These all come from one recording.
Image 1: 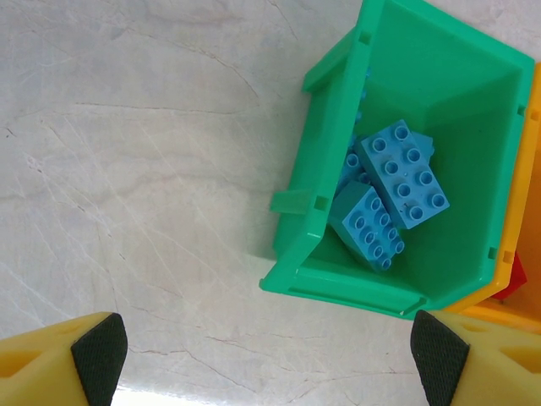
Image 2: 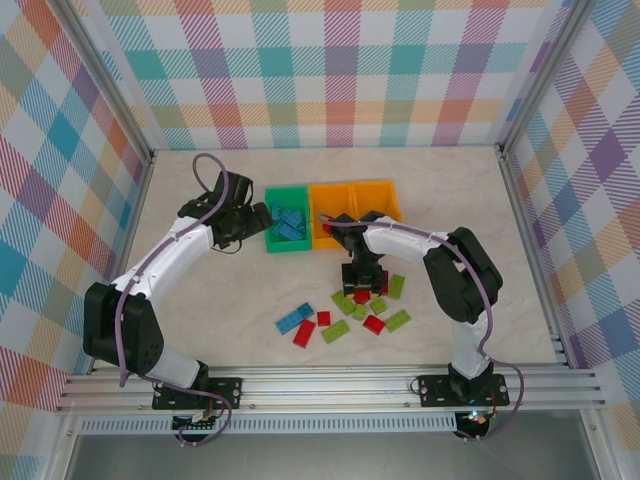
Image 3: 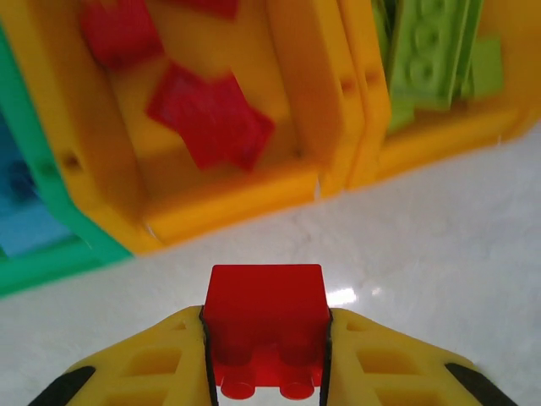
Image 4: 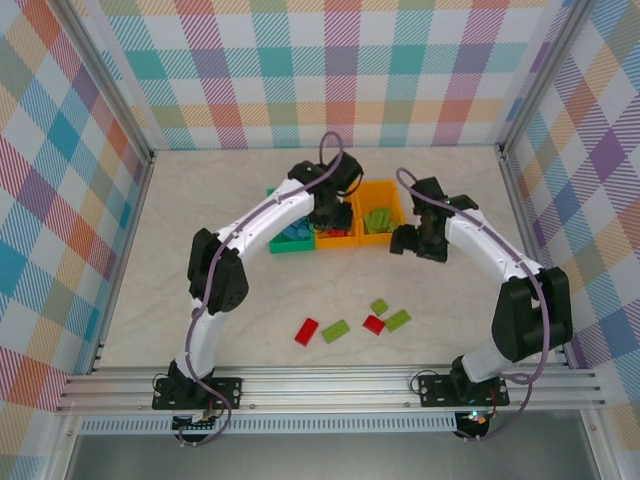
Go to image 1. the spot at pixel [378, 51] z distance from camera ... 21.7 cm.
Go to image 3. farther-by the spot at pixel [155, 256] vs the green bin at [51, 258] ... 5.1 cm.
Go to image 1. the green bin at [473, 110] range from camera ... 22.6 cm.
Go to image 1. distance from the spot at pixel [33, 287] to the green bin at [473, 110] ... 30.7 cm.
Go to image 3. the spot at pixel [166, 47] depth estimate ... 19.0 cm.
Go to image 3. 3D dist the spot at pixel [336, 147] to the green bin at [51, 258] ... 14.9 cm.
